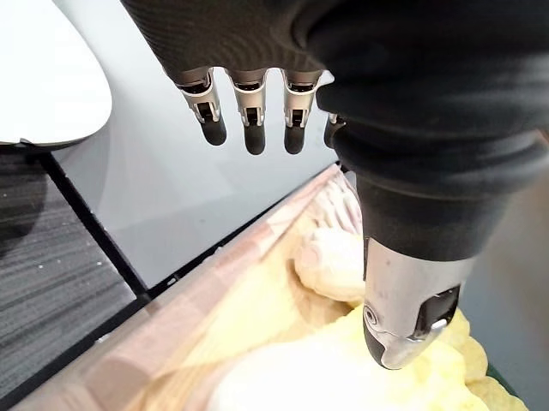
With the point at (184,20) set to zero depth, the point at (305,116) sits at 9.7 centimeters.
Of the point at (401,350) and the point at (406,258), the more remote from the camera is the point at (401,350).
distance from the point at (184,20) to the point at (281,50) is roughly 2.7 centimeters
The image puts the point at (207,65) at a depth of 9.0 centimeters.
Of the point at (190,379) and the point at (281,50), the shallower in depth is the point at (281,50).
